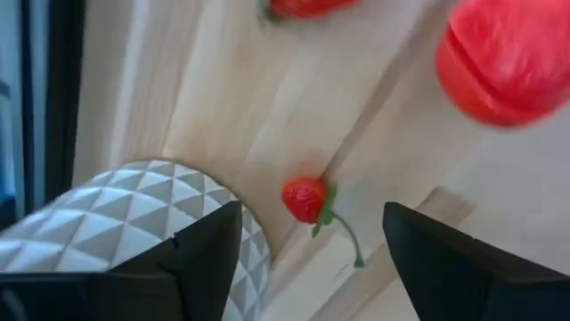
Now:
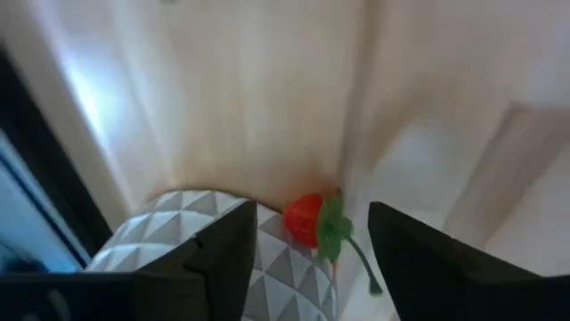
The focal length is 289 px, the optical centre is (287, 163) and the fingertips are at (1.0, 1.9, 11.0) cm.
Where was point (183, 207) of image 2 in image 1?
[176, 176]
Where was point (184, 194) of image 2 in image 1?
[176, 166]
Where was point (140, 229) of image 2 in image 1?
[131, 181]
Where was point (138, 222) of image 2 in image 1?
[128, 174]
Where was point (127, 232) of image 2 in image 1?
[117, 179]
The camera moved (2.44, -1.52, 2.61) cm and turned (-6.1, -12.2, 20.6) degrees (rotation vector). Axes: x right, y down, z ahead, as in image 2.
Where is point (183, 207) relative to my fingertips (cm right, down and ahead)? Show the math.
Same point in image 1: (176, 176)
Lens distortion: small
Corrected for the turn = (176, 176) rotated by (6.1, 12.2, -20.6) degrees = (247, 171)
Parallax in x = 247 - 183 = 64 px
Pixels from centre = 247 - 287 = -40 px
Depth = (focal length × move right - pixels from centre × move ahead) / parallax = (289 × 2.44 - (-40) × 2.61) / 64 = (705.16 - (-104.4)) / 64 = 809.56 / 64 = 12.6 cm
Right of the camera = (x - centre x) × depth / focal length = (183 - 287) × 12.6 / 289 = -4.5 cm
Down from the camera = (y - centre y) × depth / focal length = (207 - 163) × 12.6 / 289 = 1.9 cm
Offset = (right, down, depth) - fingertips = (-4.5, 1.9, 12.6) - (1.0, 1.9, 11.0) = (-5.5, 0.0, 1.6) cm
Between the fingers? no
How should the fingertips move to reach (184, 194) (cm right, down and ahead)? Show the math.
Same point in image 1: (176, 166)
Lens distortion: small
Corrected for the turn = (176, 166) rotated by (6.1, 12.2, -20.6) degrees = (243, 163)
Parallax in x = 243 - 184 = 59 px
Pixels from centre = 243 - 287 = -44 px
Depth = (focal length × move right - pixels from centre × move ahead) / parallax = (289 × 2.44 - (-44) × 2.61) / 59 = (705.16 - (-114.84)) / 59 = 820 / 59 = 13.9 cm
Right of the camera = (x - centre x) × depth / focal length = (184 - 287) × 13.9 / 289 = -5.0 cm
Down from the camera = (y - centre y) × depth / focal length = (194 - 163) × 13.9 / 289 = 1.5 cm
Offset = (right, down, depth) - fingertips = (-5.0, 1.5, 13.9) - (1.0, 1.9, 11.0) = (-6.0, -0.4, 2.9) cm
Between the fingers? no
